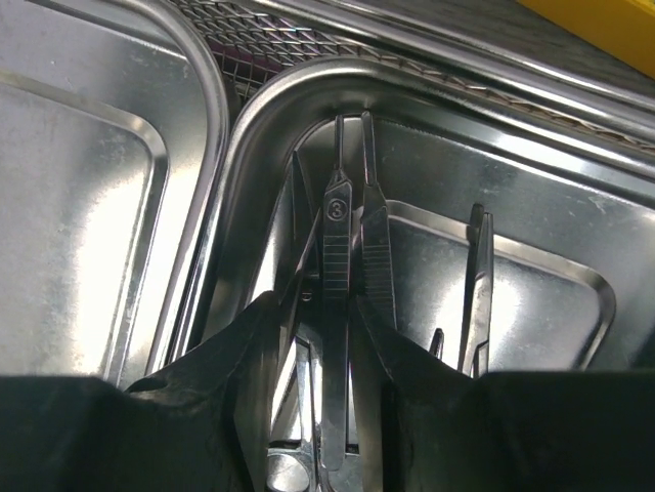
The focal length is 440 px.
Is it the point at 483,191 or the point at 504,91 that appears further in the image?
the point at 483,191

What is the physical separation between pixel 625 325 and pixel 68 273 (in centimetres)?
19.8

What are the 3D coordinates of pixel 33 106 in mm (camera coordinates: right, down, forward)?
(-102, -49, 152)

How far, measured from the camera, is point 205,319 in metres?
0.119

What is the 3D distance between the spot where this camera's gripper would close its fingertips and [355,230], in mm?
29

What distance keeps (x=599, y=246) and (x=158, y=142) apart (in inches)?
5.90

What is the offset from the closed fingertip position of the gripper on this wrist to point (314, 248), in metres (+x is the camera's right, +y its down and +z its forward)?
(0.001, -0.019, 0.002)

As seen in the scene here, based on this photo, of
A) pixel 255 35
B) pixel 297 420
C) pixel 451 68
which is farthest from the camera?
pixel 297 420

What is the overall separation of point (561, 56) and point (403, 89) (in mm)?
66

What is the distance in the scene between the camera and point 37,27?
0.146m

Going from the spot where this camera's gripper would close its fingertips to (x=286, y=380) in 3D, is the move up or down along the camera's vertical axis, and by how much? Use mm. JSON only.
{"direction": "down", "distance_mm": 29}

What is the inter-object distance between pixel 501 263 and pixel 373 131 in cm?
6.1

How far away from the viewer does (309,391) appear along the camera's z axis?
159mm

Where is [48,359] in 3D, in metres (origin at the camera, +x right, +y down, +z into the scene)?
(-0.110, 0.045, 0.171)

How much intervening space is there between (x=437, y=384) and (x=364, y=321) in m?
0.042

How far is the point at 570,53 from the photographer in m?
0.138

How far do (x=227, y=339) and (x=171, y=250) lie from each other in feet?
0.225

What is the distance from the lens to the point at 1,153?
156 millimetres

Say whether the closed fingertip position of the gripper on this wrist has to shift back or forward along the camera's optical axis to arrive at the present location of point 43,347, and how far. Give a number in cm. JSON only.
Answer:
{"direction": "forward", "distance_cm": 2.2}

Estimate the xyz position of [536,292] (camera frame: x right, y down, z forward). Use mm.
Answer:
(70, 16, 148)

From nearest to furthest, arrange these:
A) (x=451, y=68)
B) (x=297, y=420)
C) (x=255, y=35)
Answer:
(x=451, y=68)
(x=255, y=35)
(x=297, y=420)

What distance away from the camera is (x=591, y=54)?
137mm

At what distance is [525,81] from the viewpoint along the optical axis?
0.097 meters

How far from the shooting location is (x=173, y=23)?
97 millimetres

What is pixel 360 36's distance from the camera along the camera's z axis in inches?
3.90

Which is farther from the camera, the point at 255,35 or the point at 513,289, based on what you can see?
the point at 513,289
